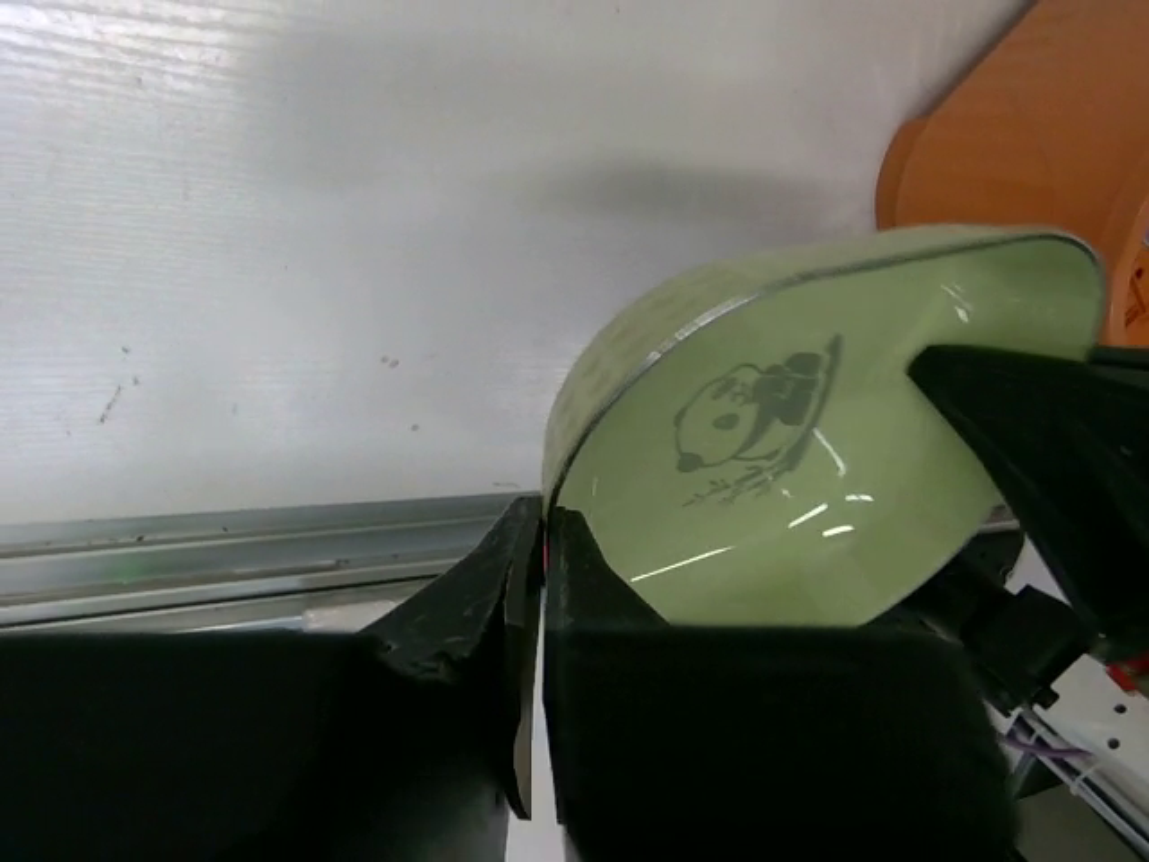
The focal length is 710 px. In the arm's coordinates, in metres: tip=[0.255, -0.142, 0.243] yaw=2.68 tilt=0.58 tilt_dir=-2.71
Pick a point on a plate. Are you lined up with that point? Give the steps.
Plate: at (808, 451)
Spot straight below the gripper: (385, 280)
Gap right in the image ≈ 0.094 m
Gap up in the image ≈ -0.016 m
Image right, in the arm's axes = (cos(yaw), sin(yaw)) = (cos(2.68), sin(2.68)) = (-0.895, 0.445)
Image up, in the arm's axes = (-sin(yaw), cos(yaw)) = (-0.445, -0.895)
Move = gap right · image right + gap up · image up = 0.094 · (-0.895, 0.445) + (-0.016) · (-0.445, -0.895) = (-0.077, 0.056) m
Target = tip + move = (0.255, -0.142) + (-0.077, 0.056) = (0.178, -0.086) m
Length of the move = √((-0.077)² + 0.056²) = 0.095 m
Lined up (within 0.02 m)? 0.095 ≥ 0.02, so no
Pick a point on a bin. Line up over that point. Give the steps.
Bin: at (1006, 126)
Spot straight below the gripper: (385, 280)
Gap right in the image ≈ 0.284 m
Gap up in the image ≈ 0.071 m
Image right, in the arm's axes = (cos(yaw), sin(yaw)) = (cos(2.68), sin(2.68)) = (-0.895, 0.445)
Image up, in the arm's axes = (-sin(yaw), cos(yaw)) = (-0.445, -0.895)
Move = gap right · image right + gap up · image up = 0.284 · (-0.895, 0.445) + 0.071 · (-0.445, -0.895) = (-0.286, 0.063) m
Target = tip + move = (0.255, -0.142) + (-0.286, 0.063) = (-0.031, -0.079) m
Length of the move = √((-0.286)² + 0.063²) = 0.293 m
Already lined up (within 0.02 m)? 0.293 ≥ 0.02, so no
